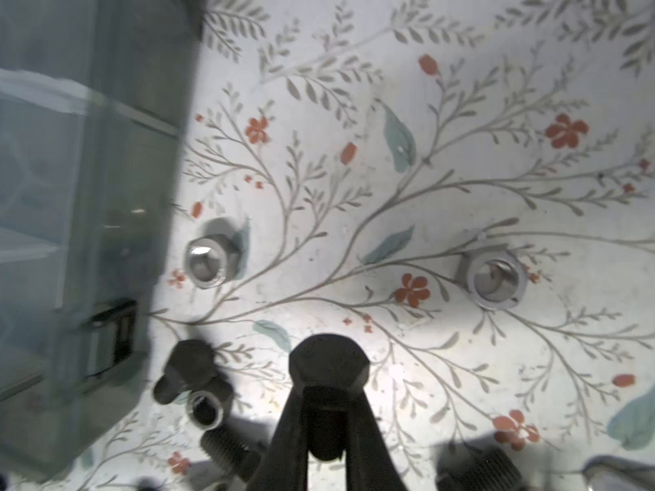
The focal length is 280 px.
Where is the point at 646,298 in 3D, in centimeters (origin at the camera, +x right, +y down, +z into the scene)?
(13.4, 2.1, 11.5)

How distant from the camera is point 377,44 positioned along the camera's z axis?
125 mm

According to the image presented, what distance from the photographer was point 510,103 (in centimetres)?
11.8

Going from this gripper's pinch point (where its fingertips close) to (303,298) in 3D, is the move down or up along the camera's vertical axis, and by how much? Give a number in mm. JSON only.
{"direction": "up", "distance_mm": 23}

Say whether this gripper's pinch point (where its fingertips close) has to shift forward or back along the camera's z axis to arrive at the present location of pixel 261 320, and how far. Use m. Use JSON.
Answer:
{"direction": "forward", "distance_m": 0.051}

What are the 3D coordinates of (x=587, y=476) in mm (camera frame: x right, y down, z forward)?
(116, 96, 124)

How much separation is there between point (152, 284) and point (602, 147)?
21.9 centimetres

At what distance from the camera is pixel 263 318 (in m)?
0.146

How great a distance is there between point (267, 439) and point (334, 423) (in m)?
0.095

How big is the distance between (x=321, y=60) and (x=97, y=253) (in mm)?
126

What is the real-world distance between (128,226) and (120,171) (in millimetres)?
23

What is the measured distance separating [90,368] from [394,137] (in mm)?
163

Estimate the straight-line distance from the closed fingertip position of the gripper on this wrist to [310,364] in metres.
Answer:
0.018

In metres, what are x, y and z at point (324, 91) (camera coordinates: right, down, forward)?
(-0.002, -0.069, 0.131)

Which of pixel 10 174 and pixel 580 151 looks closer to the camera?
pixel 580 151

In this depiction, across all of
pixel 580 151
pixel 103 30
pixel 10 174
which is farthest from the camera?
pixel 10 174

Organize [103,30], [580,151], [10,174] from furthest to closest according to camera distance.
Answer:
[10,174] > [580,151] > [103,30]

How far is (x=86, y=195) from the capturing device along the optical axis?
0.337ft

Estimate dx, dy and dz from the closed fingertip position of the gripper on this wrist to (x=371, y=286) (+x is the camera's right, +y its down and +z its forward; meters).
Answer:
(0.022, -0.030, 0.040)

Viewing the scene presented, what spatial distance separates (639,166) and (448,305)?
9.3 cm

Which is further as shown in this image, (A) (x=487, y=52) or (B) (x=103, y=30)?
(A) (x=487, y=52)

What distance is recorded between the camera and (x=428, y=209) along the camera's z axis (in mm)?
127

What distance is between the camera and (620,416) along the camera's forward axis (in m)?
0.120

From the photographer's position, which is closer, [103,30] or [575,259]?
[103,30]

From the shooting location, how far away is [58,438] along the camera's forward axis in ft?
0.376

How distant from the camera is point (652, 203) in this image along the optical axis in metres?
0.112

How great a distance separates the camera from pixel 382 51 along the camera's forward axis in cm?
12.5
